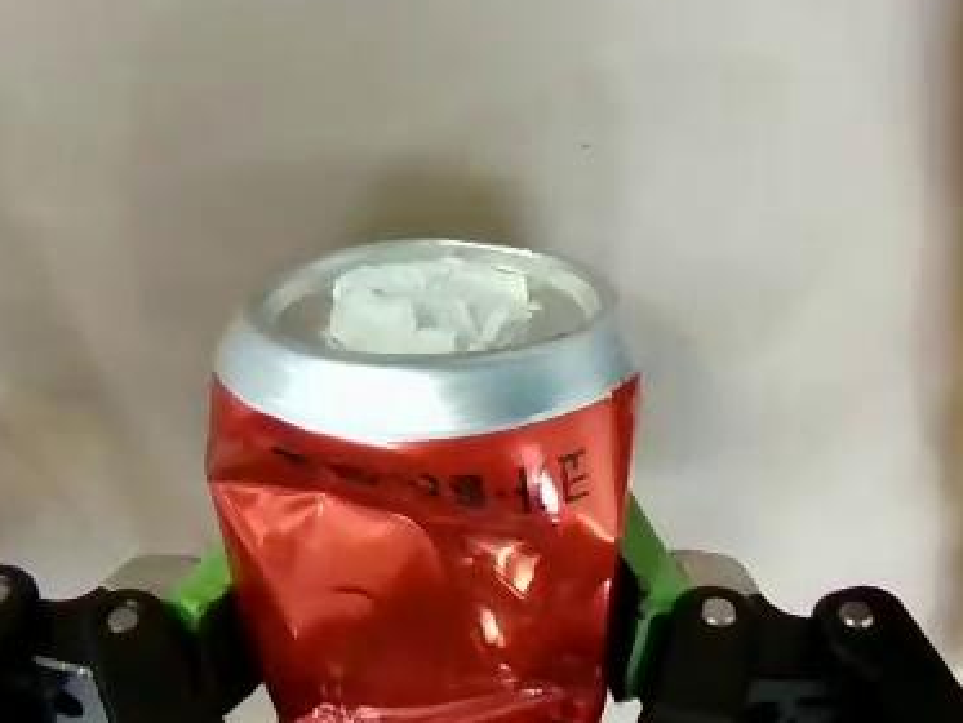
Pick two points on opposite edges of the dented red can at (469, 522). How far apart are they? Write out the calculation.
Actual span ~ 4.7 cm
Edge pixels: (221, 518), (622, 526)
Span in the image = sqrt((622 - 221)**2 + (526 - 518)**2) = 401 px
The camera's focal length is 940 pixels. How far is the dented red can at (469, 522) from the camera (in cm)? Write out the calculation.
Distance = focal length * actual span / span in the image = 940 * 4.7 / 401 = 11.0 cm
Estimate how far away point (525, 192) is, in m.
0.132
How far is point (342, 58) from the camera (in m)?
0.121
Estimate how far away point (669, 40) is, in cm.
12.2
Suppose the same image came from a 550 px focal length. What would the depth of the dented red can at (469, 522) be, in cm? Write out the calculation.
Distance = focal length * actual span / span in the image = 550 * 4.7 / 401 = 6.4 cm
